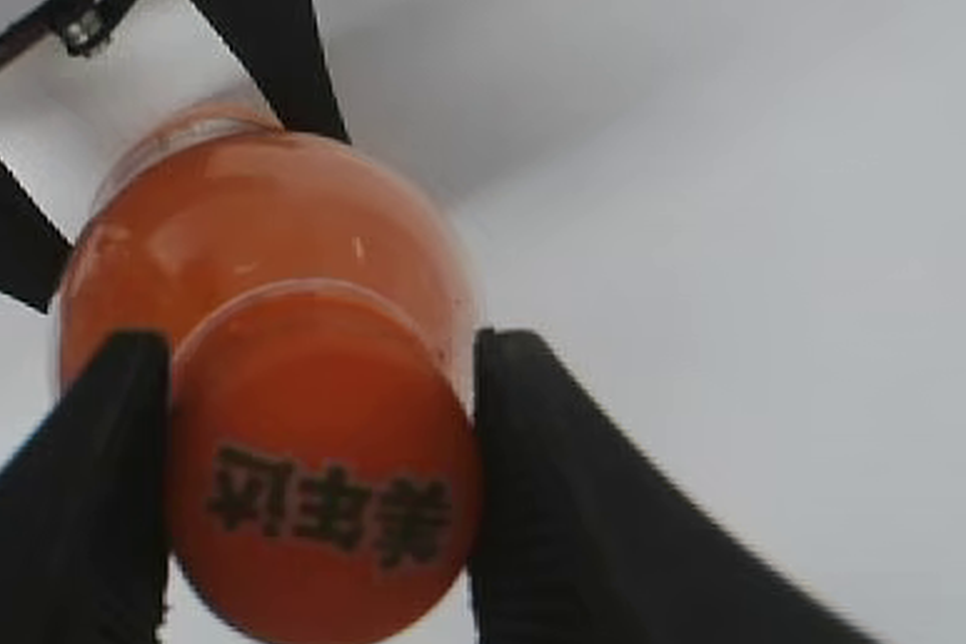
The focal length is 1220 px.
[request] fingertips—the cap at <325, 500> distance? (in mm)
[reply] 18 mm
